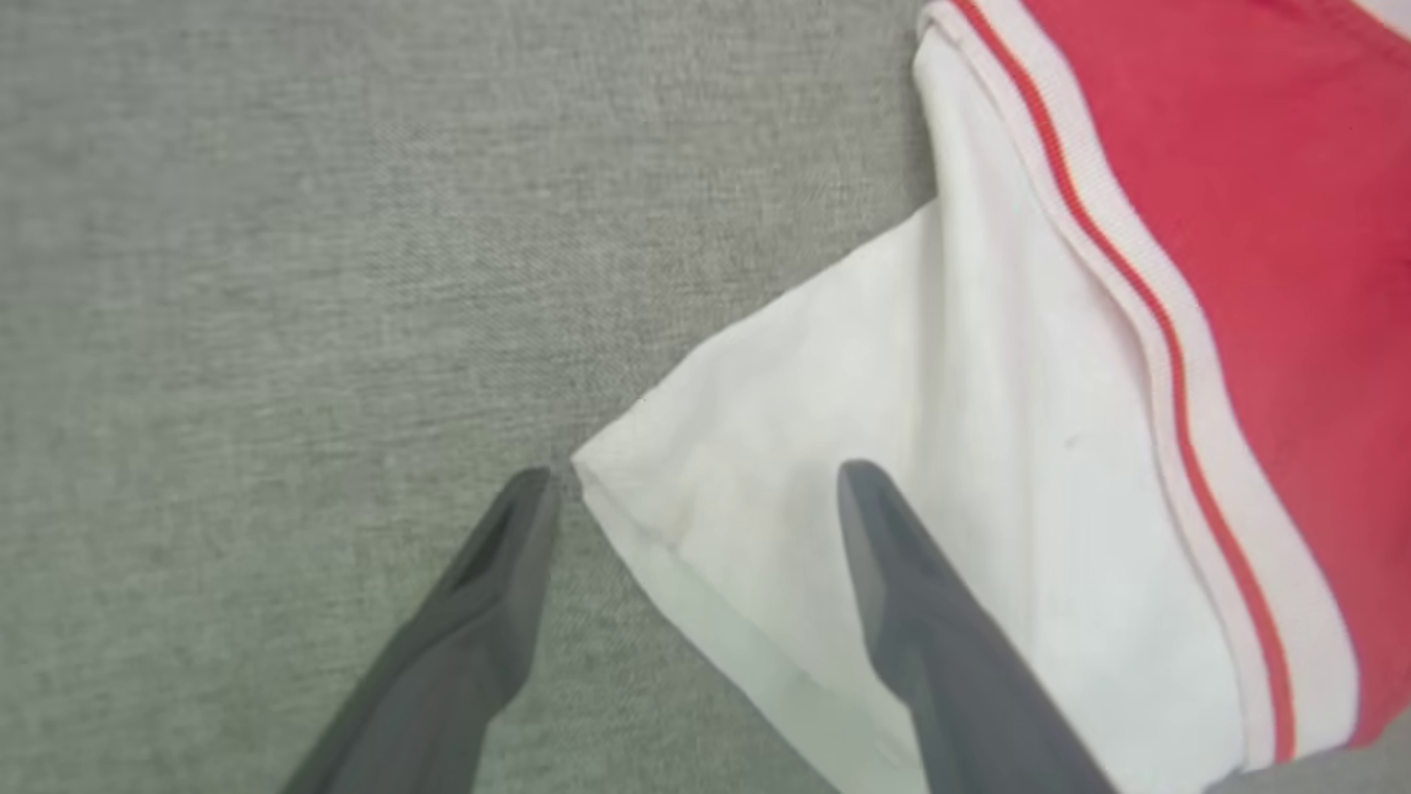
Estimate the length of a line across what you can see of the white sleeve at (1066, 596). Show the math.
Real span ≈ 12.1 cm
Edges: (776, 299), (1235, 769)
Span in pixels = √((1235 − 776)² + (769 − 299)²) = 657 px
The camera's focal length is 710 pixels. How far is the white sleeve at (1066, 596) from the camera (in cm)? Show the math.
Distance = focal length × real span ÷ span in pixels = 710 × 12.1 ÷ 657 = 13.1 cm
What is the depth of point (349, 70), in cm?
11.9
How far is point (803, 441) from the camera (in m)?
0.122
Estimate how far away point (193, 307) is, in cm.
11.0
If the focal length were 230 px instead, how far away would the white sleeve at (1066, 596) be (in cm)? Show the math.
Distance = focal length × real span ÷ span in pixels = 230 × 12.1 ÷ 657 = 4.2 cm
